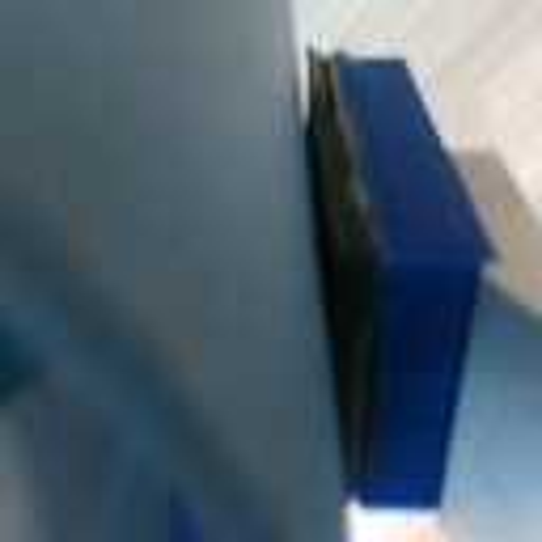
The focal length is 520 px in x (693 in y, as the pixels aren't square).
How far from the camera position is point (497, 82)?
5.55 inches

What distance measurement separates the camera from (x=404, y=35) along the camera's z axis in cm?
13.5

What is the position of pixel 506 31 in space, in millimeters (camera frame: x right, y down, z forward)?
(60, -46, 136)

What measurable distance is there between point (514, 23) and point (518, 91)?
14mm

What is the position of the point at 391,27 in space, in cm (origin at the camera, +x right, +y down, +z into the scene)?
(3.1, -4.6, 13.5)

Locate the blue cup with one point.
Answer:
[417, 256]

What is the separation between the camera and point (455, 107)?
0.143m

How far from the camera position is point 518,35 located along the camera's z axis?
137 millimetres

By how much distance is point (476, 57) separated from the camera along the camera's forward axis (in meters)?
0.137

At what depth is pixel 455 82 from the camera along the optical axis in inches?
5.52

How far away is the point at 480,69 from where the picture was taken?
139 millimetres

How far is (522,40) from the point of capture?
13.7 cm
